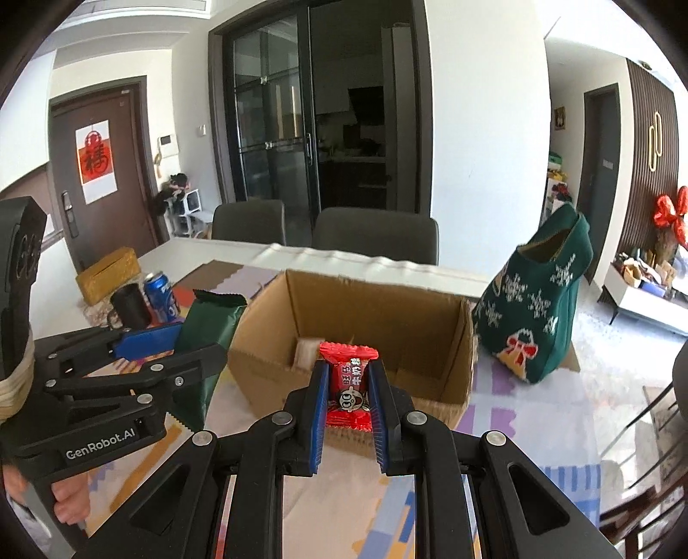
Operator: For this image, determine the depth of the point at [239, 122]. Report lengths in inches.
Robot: approximately 60 in
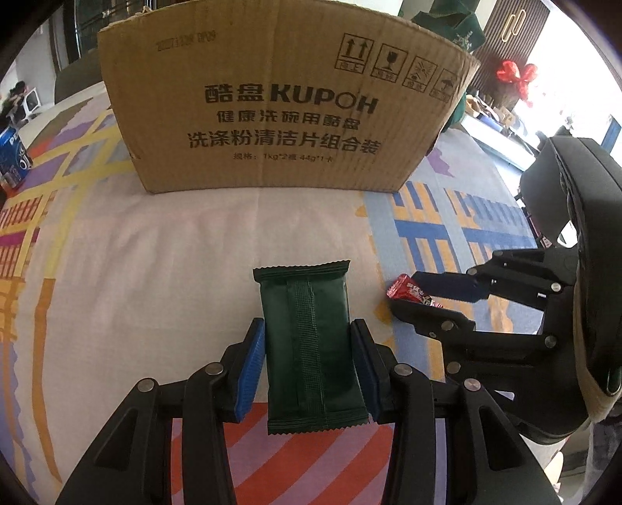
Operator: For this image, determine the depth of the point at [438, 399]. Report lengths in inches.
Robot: approximately 3 in
